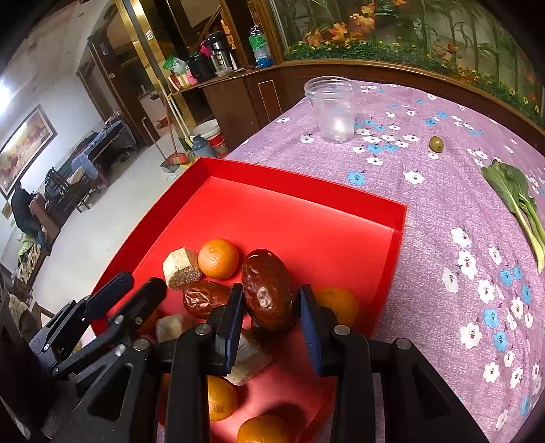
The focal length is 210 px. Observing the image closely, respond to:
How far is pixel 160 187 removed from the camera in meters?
1.879

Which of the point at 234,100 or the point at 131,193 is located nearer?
the point at 234,100

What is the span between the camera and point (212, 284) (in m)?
0.151

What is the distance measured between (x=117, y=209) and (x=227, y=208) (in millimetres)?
2473

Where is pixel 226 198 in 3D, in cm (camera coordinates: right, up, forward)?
(-4.9, 4.2, 23.2)

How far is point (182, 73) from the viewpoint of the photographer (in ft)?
3.955

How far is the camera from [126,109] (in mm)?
2284

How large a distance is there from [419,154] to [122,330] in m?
0.355

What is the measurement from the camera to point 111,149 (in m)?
2.690

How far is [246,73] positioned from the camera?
1029mm

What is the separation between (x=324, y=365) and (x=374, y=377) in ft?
0.278

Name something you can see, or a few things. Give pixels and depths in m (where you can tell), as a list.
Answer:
- clear plastic cup [332, 109]
- tray [307, 186]: 0.189 m
- leafy green vegetable [518, 201]
- small green fruit [436, 144]: 0.204 m
- large dark red date [269, 290]: 0.103 m

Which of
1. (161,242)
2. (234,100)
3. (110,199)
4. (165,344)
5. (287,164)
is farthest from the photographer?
(110,199)

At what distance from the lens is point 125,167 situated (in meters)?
2.722

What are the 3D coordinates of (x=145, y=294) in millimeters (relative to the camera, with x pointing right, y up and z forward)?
(-81, -39, 115)

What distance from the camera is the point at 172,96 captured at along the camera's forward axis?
1448mm

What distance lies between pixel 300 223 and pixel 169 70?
6.427 ft

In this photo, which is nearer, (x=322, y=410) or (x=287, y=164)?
(x=322, y=410)
